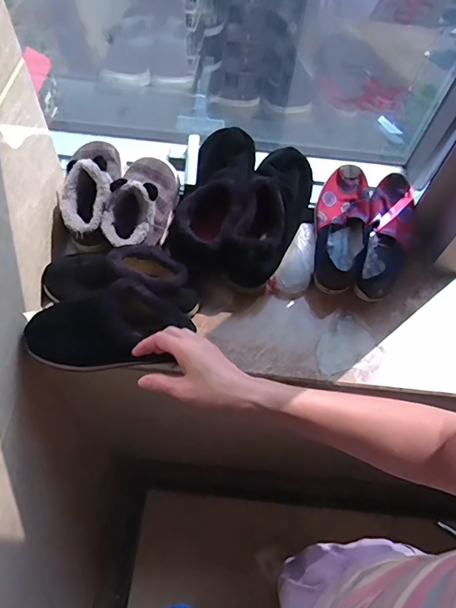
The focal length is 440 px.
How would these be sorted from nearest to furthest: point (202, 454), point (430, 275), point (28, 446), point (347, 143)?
point (430, 275) → point (347, 143) → point (28, 446) → point (202, 454)

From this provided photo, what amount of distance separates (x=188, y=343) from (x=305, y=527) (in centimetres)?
111.1

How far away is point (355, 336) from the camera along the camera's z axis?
0.697 meters

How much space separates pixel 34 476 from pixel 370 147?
1.177 metres

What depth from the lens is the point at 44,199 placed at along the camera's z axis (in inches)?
26.33

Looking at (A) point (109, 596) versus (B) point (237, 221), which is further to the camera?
(A) point (109, 596)

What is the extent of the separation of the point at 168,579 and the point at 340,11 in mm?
1694

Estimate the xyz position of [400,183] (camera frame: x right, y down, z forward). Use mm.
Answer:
(297, -209, 753)

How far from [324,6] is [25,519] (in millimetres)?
1681

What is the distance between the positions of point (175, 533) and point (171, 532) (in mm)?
12

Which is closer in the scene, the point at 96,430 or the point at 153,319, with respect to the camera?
the point at 153,319

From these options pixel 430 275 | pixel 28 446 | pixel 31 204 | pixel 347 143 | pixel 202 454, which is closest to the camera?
pixel 31 204

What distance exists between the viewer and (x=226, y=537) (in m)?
1.323

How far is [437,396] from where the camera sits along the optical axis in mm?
655

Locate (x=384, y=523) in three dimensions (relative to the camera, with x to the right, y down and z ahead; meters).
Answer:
(0.477, 0.669, 1.330)

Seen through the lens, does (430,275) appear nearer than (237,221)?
No

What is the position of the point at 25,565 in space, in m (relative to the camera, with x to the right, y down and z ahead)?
(-0.545, 0.705, 1.178)

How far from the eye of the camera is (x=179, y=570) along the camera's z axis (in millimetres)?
1268

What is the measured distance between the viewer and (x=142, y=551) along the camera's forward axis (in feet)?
4.161

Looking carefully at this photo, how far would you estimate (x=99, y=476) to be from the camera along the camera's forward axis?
4.122 ft

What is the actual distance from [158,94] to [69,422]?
88.3 cm

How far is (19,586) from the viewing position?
1.168 meters

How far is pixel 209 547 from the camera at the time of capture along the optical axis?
4.283ft
